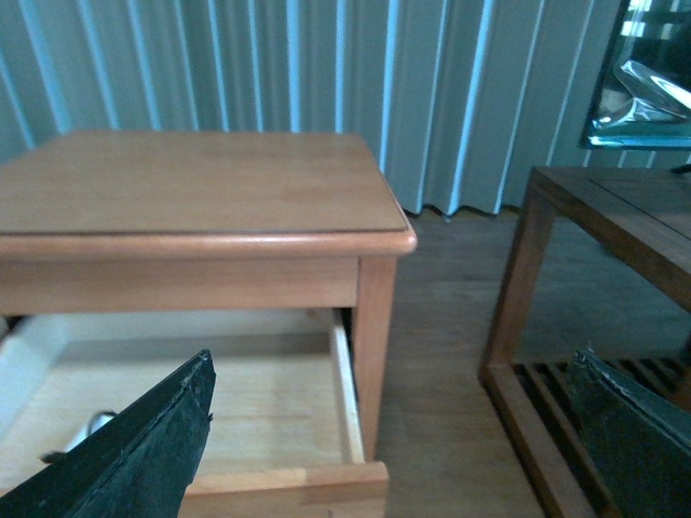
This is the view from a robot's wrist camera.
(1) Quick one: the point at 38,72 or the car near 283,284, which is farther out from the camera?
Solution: no car in view
(2) Locate a dark wooden side table with one point.
Solution: 606,205
(3) What's the depth of the point at 282,251 in this frame? Roughly is fine.
Solution: about 403 millimeters
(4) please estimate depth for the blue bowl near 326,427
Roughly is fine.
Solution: no blue bowl visible
(5) how far between the point at 367,267 and the point at 219,455
Roughly is fine.
Solution: about 227 millimeters
